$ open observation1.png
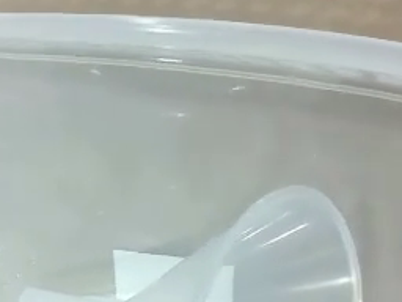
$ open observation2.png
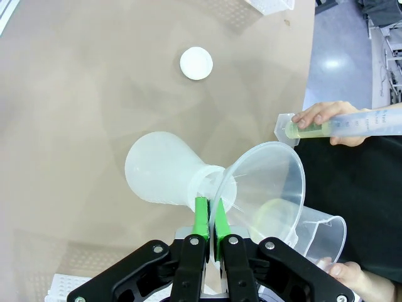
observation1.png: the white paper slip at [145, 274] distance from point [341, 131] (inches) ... 3.8
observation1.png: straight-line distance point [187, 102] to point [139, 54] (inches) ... 1.0
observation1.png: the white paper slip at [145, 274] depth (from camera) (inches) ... 8.9
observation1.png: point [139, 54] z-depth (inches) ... 8.3
